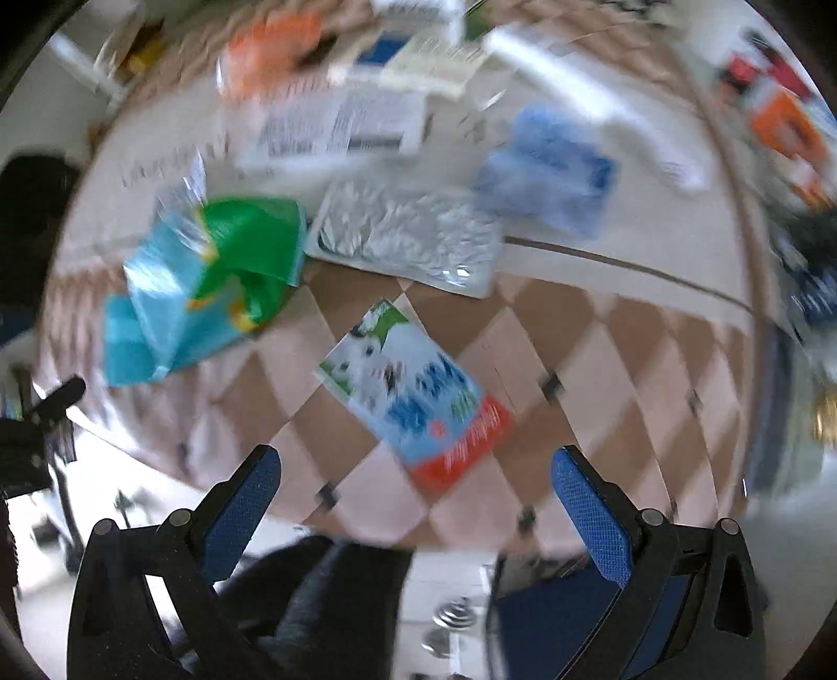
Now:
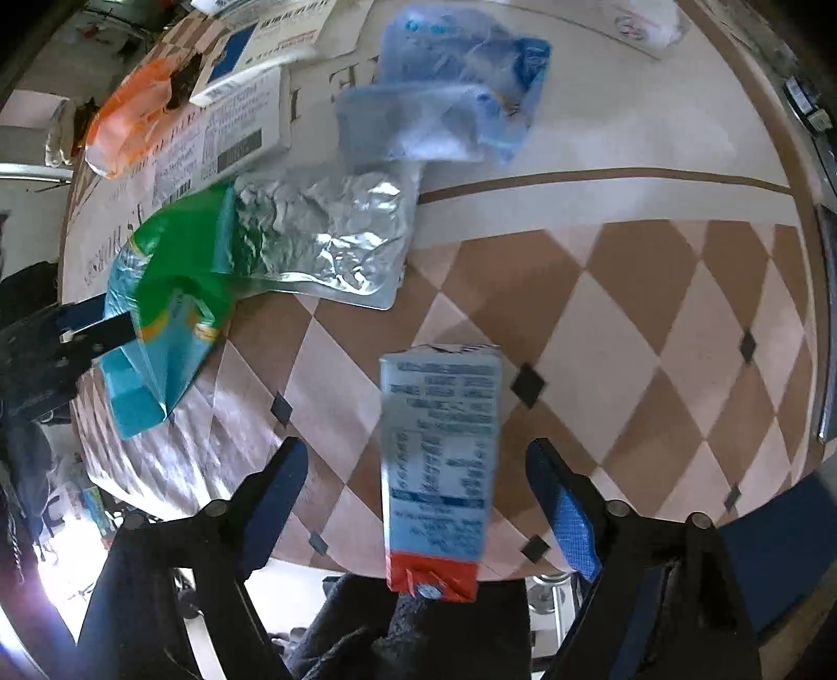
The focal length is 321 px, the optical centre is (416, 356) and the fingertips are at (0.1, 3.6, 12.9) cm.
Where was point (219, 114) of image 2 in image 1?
[358, 99]
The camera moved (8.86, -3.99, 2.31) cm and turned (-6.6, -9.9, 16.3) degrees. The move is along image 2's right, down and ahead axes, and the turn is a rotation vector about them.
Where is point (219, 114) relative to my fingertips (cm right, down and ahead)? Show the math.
Same point in image 1: (358, 99)
Lens distortion: too large to triangulate
Depth ≈ 15.4 cm
Right of the camera ≈ -14.9 cm
Down from the camera ≈ -18.3 cm
From the fingertips = (right, down, depth) − fingertips = (-14.9, -18.3, 15.4) − (0.1, 3.6, 12.9) = (-15.0, -21.9, 2.5) cm
Between the fingers? no
